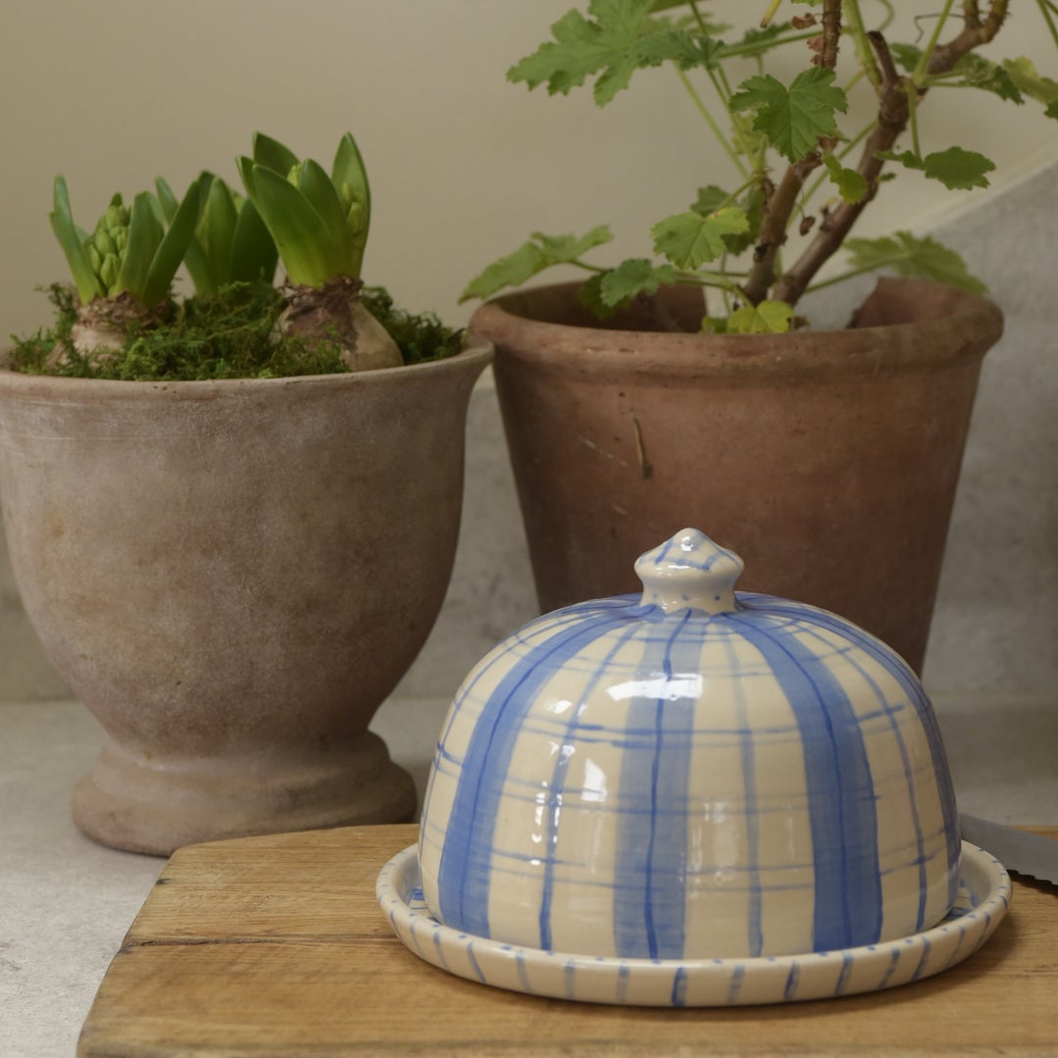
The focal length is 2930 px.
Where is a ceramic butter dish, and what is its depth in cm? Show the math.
Position in the image: (693, 809)
Opposite edges: (426, 805), (952, 809)
Size in the image = sqrt((952 - 426)^2 + (809 - 805)^2) = 526 px
Real size: about 14.0 cm
Depth = focal length * real size / size in the image = 2930 * 14.0 / 526 = 78.0 cm
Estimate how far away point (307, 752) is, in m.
0.970
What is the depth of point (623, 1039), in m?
0.757
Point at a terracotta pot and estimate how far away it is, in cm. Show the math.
Position in the image: (234, 581)
Opposite edges: (230, 382), (234, 832)
Size in the image = sqrt((234 - 230)^2 + (832 - 382)^2) = 450 px
Real size: about 14.5 cm
Depth = focal length * real size / size in the image = 2930 * 14.5 / 450 = 94.4 cm
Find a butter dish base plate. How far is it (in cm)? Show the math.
Position in the image: (702, 973)
Opposite edges: (413, 951), (995, 930)
Size in the image = sqrt((995 - 413)^2 + (951 - 930)^2) = 582 px
Real size: about 15.4 cm
Depth = focal length * real size / size in the image = 2930 * 15.4 / 582 = 77.5 cm
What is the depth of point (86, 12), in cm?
116.7
